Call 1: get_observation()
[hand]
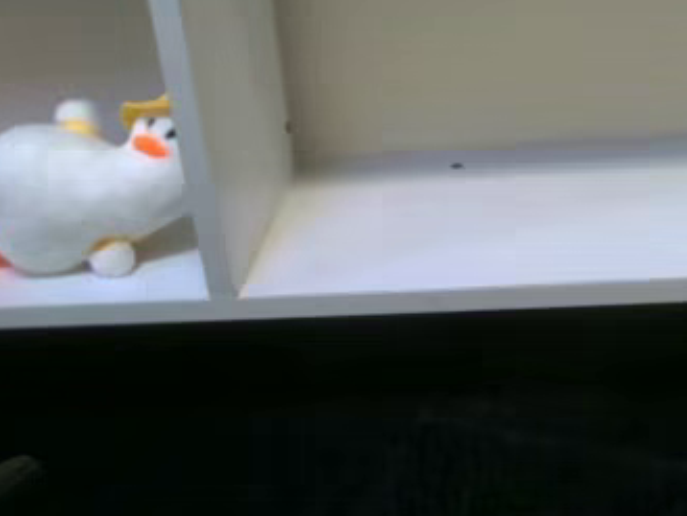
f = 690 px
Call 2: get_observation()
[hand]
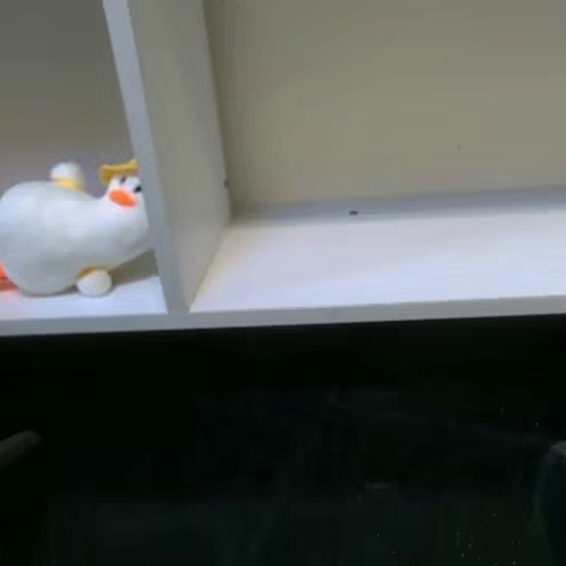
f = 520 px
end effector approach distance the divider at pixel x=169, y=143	23.3 cm
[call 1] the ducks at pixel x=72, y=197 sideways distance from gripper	Left by 15.1 cm
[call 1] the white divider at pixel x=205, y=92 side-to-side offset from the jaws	Left by 8.0 cm
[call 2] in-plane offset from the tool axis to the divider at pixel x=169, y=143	Left by 7.9 cm, then up by 0.5 cm
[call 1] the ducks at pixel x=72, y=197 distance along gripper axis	22.7 cm
